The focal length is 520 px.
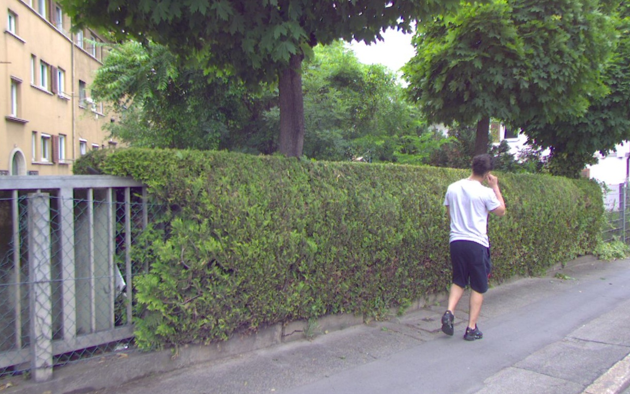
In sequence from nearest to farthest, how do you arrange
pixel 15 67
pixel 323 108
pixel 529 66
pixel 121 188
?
pixel 121 188 → pixel 529 66 → pixel 323 108 → pixel 15 67

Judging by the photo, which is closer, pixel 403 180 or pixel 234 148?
pixel 234 148

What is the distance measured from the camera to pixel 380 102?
12.8m

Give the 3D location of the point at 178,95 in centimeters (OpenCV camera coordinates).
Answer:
(-341, -243, 1258)

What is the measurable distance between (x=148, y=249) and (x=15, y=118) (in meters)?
17.1

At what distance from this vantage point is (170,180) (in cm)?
355

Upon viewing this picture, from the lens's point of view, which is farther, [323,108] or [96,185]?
[323,108]

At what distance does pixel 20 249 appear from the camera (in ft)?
9.90

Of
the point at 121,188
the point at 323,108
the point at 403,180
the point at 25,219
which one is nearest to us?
the point at 25,219

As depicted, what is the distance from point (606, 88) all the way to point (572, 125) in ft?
7.91

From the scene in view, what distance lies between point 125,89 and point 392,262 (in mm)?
9502

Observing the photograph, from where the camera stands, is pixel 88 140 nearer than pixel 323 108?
No

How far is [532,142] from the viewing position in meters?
12.7

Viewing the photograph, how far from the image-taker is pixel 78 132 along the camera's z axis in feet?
82.8

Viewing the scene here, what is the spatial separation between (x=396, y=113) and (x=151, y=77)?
605cm

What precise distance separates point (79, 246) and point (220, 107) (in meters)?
10.3

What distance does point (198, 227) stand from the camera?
368 cm

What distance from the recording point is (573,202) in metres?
9.62

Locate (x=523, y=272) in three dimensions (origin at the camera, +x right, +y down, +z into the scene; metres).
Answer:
(3.22, 1.13, 8.45)

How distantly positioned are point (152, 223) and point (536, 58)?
5784 millimetres

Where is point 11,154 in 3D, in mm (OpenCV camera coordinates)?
(-10691, -1450, 17122)

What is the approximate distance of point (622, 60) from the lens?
10.1 metres

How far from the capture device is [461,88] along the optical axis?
24.8 feet
